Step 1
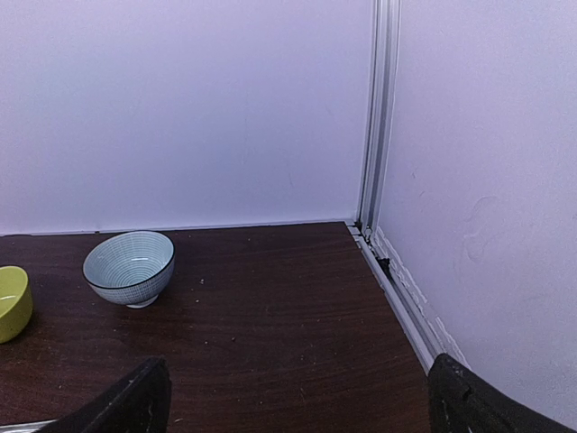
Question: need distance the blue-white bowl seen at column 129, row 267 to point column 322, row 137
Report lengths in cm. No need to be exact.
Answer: approximately 34 centimetres

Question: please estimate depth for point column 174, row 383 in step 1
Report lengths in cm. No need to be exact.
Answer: approximately 23 centimetres

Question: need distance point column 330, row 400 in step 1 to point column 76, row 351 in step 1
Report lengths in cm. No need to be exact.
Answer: approximately 26 centimetres

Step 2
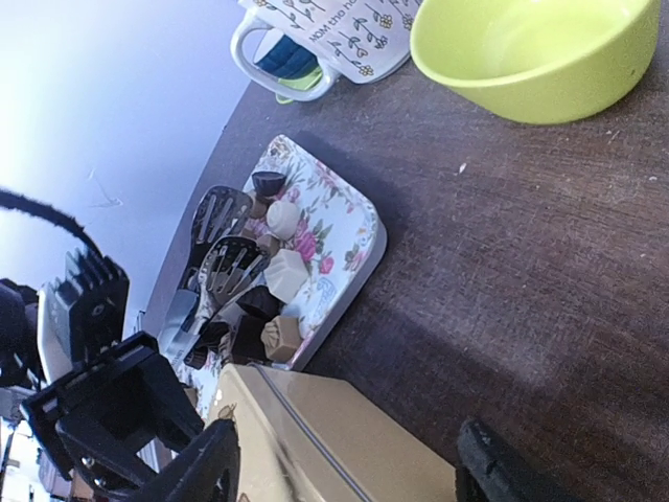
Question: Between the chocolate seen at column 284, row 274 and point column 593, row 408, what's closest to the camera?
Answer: point column 593, row 408

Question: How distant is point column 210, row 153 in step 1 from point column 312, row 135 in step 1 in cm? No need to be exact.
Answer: approximately 16 centimetres

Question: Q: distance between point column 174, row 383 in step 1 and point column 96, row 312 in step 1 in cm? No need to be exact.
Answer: approximately 15 centimetres

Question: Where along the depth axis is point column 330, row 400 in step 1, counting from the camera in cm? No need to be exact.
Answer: approximately 23 centimetres

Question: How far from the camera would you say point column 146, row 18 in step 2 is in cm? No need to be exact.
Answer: approximately 53 centimetres

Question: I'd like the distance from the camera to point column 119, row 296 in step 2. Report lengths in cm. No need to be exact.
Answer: approximately 14 centimetres

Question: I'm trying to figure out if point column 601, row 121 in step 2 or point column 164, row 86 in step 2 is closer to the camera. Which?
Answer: point column 601, row 121 in step 2

